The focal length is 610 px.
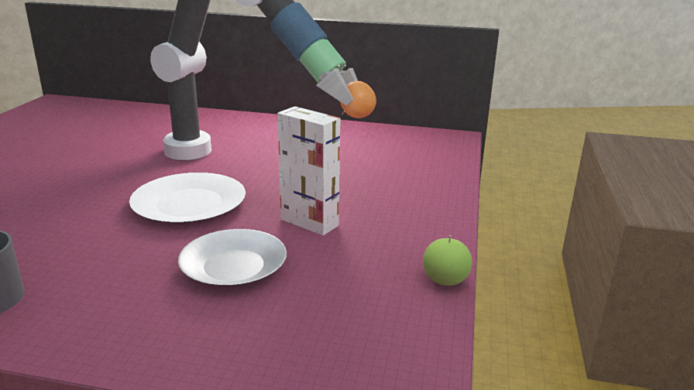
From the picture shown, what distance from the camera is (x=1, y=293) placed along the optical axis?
0.73 metres

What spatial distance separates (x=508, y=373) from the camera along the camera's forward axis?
182.4 cm

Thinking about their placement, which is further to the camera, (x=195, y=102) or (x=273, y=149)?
(x=273, y=149)

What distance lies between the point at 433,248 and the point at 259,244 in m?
0.25

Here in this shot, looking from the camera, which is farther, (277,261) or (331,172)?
(331,172)

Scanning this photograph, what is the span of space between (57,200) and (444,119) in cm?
80.1

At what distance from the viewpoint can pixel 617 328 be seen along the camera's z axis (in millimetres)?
1712

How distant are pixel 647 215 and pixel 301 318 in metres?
1.24

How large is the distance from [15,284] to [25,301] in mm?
26

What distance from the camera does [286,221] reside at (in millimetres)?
955

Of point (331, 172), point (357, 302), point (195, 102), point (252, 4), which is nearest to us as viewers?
point (357, 302)

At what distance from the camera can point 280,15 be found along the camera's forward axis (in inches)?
38.60

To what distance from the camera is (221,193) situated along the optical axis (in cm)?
103.2

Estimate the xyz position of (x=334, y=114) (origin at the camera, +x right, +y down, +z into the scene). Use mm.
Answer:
(-28, -188, 1408)

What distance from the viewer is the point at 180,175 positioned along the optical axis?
3.512ft

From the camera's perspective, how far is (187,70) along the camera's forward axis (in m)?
1.10

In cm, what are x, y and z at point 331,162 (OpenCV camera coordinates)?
(-2.3, -4.8, 88.2)
